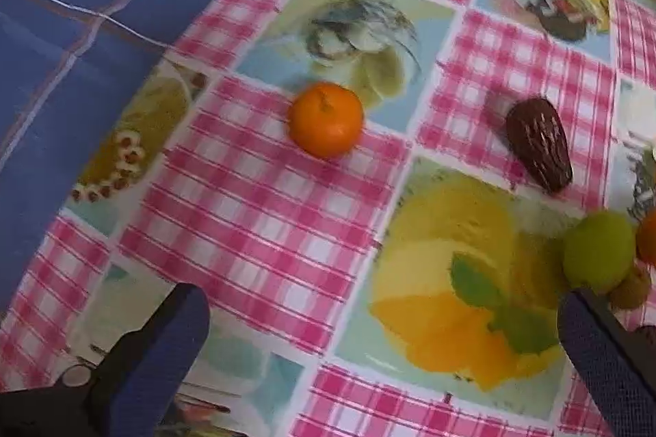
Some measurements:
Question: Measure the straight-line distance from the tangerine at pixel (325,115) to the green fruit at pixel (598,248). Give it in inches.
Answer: ~6 in

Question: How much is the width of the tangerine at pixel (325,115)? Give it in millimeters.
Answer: Around 38 mm, I'd say.

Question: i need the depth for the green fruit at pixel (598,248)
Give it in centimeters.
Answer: The green fruit at pixel (598,248) sits about 18 cm away.

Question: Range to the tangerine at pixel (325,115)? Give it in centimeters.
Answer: I'd estimate 20 cm.

